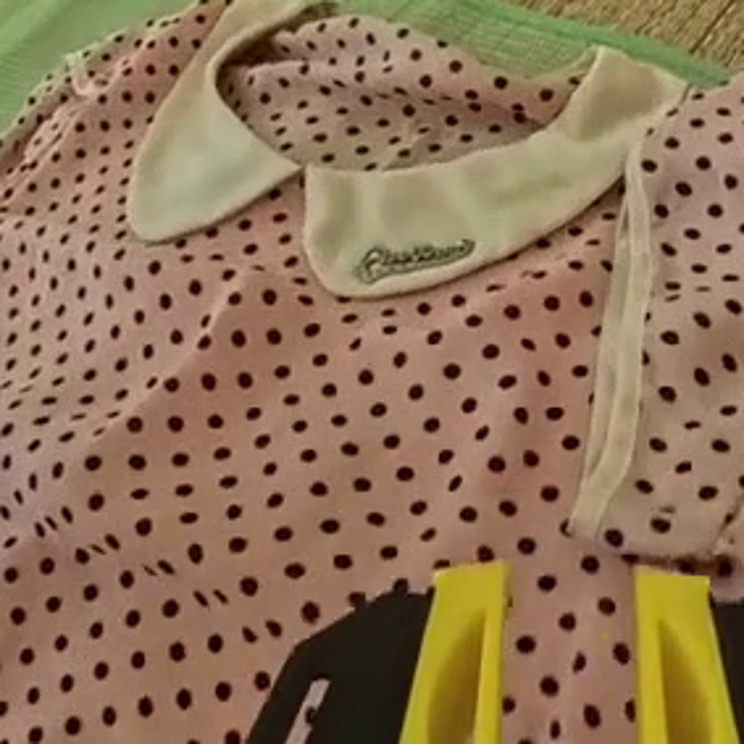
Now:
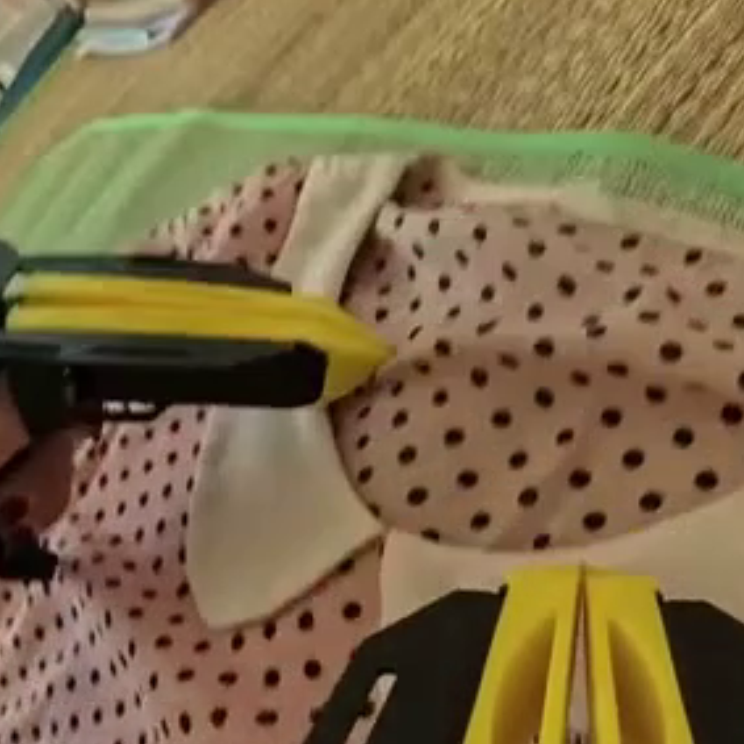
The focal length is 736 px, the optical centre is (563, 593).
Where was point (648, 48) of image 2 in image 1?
out of view
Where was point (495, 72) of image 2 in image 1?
out of view
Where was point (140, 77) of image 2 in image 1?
out of view
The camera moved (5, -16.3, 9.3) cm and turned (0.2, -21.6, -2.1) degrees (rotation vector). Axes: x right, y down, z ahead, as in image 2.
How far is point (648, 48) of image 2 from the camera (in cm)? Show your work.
Same point in image 1: out of view, so can't triangulate
Depth by eye ≈ 22.5 cm
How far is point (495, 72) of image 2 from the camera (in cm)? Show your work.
Same point in image 1: out of view, so can't triangulate
Depth by eye ≈ 25.3 cm
